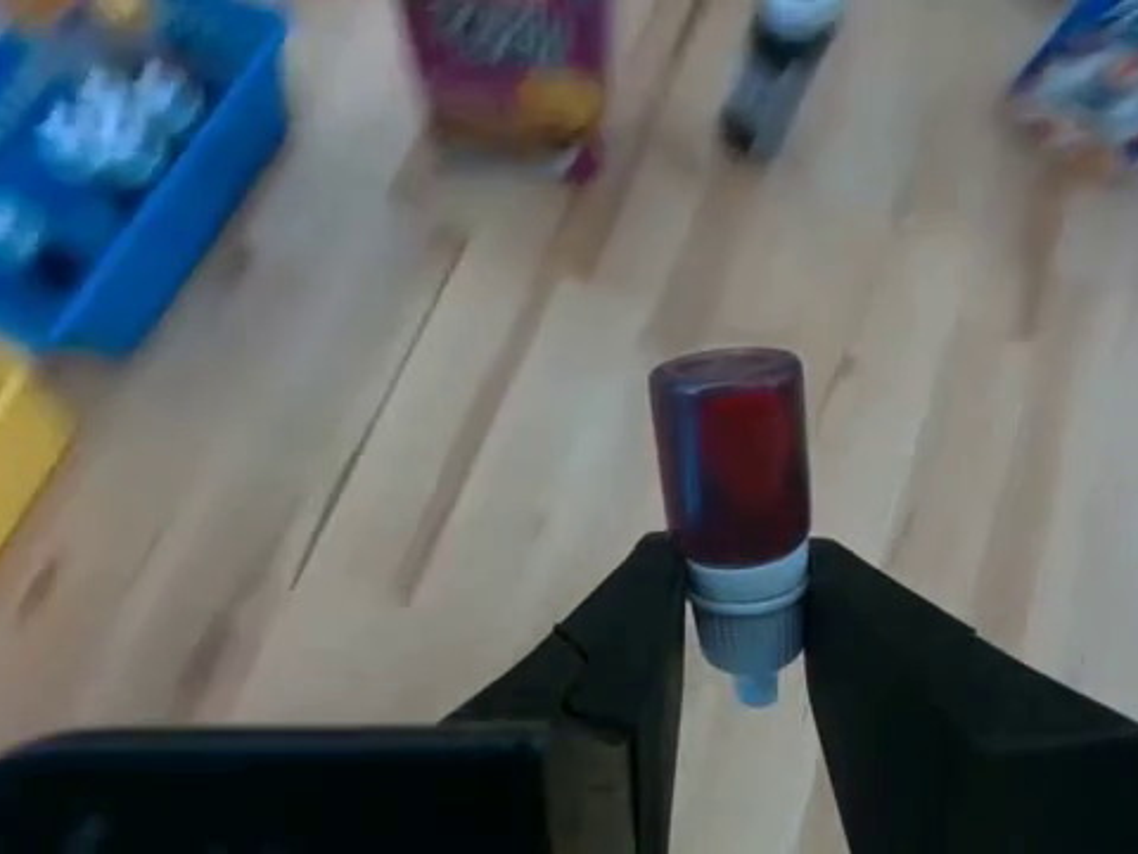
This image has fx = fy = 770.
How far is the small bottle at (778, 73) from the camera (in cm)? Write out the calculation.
Physical size ≈ 2.8 cm
Opposite edges: (744, 62), (807, 83)
Size in pixels = sqrt((807 - 744)^2 + (83 - 62)^2) = 66 px
Depth = focal length * physical size / size in pixels = 770 * 2.8 / 66 = 32.7 cm
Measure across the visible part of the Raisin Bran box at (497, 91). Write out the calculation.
Physical size ≈ 7.2 cm
Opposite edges: (425, 91), (603, 91)
Size in pixels = 603 - 425 = 178 px
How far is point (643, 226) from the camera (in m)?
0.357
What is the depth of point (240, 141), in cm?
30.3
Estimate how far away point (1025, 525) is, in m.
0.350
